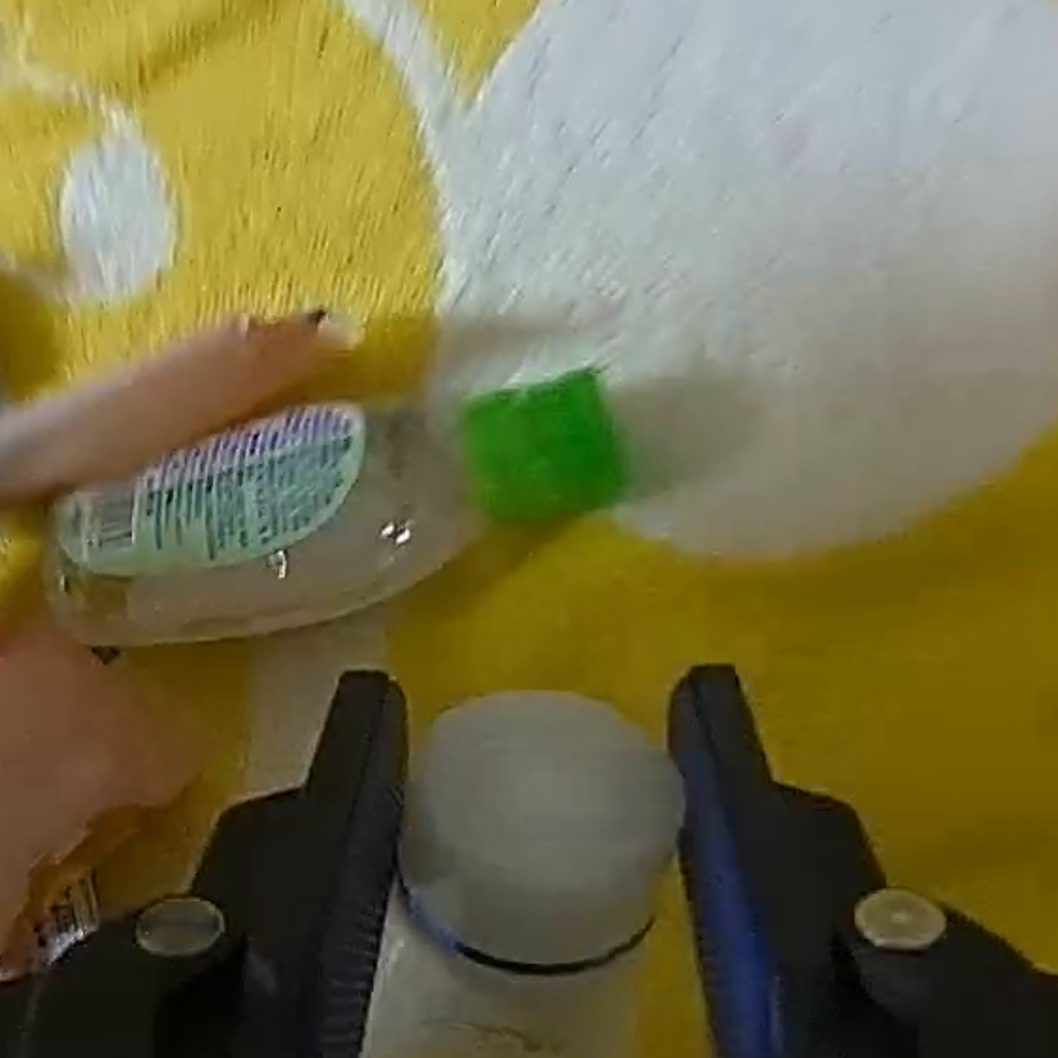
I need the width of the green cap.
Answer:
2.3 centimeters.
How far into the scene is the green cap, counting from the camera?
Answer:
17.4 centimeters.
